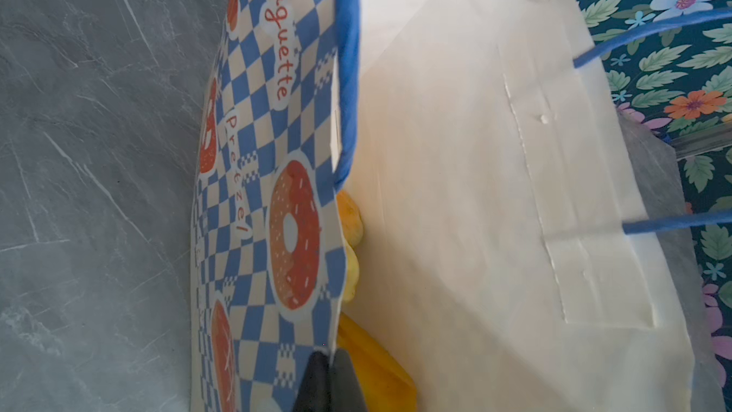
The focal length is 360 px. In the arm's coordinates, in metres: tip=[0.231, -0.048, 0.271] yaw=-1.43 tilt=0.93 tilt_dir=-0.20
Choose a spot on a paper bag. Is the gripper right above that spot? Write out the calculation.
Paper bag: at (571, 293)
Going straight down, the gripper lands at: (207, 339)
Gap right in the picture ≈ 0.131 m
Gap up in the picture ≈ 0.022 m
Picture right, in the arm's axes = (cos(yaw), sin(yaw)) = (cos(-1.43), sin(-1.43)) = (0.140, -0.990)
Picture up, in the arm's axes = (-sin(yaw), cos(yaw)) = (0.990, 0.140)
Move = gap right * picture right + gap up * picture up = 0.131 * (0.140, -0.990) + 0.022 * (0.990, 0.140) = (0.040, -0.127) m
New position = tip + move = (0.231, -0.048) + (0.040, -0.127) = (0.271, -0.175) m
Length of the move = sqrt(0.040^2 + (-0.127)^2) = 0.133 m
Lined up (within 0.02 m)? 0.133 >= 0.02, so no
